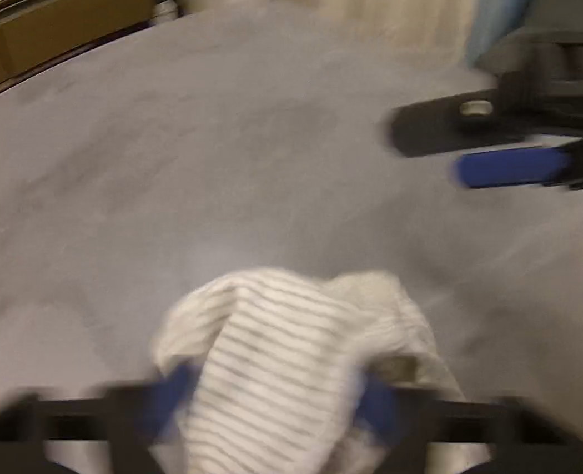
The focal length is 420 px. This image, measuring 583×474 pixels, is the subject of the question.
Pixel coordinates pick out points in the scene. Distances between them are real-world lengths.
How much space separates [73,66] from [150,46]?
81mm

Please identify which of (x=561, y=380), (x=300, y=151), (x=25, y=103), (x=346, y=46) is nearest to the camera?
(x=561, y=380)

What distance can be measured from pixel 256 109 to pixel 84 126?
0.425 ft

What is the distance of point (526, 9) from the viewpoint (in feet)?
3.862

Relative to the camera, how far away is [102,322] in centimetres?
17.7

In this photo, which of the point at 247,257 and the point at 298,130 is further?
the point at 298,130

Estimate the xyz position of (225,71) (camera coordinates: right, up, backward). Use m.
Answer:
(-0.053, 0.137, -0.323)

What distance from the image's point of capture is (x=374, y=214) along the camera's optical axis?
231 millimetres

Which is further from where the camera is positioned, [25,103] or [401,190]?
[25,103]

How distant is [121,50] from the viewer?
356 mm

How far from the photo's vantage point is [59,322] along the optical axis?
6.86 inches

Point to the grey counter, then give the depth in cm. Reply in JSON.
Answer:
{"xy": [100, 183], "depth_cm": 24.0}

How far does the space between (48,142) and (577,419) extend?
38.0 cm

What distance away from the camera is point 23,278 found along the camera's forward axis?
0.188 meters

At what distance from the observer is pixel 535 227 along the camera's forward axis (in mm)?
248

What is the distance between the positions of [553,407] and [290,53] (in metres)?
0.337

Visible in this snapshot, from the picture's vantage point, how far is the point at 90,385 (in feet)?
0.511

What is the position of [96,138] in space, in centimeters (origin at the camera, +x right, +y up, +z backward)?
(-13.7, 7.2, -26.9)
